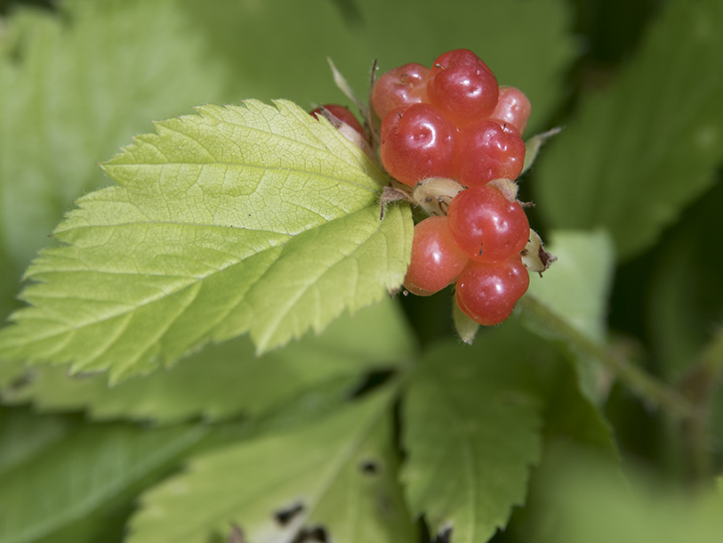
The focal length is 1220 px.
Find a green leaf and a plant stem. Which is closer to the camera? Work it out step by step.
Green leaf: pixel (212, 245), depth ≈ 10.8 cm
Plant stem: pixel (611, 360), depth ≈ 13.0 cm
Compare the depths: 10.8 < 13.0
Answer: green leaf
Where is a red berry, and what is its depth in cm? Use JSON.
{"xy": [487, 223], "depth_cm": 10.3}
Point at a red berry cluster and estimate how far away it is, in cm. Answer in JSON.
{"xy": [469, 157], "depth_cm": 10.8}
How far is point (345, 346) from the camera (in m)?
0.156
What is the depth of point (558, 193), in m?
0.175
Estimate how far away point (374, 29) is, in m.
0.176
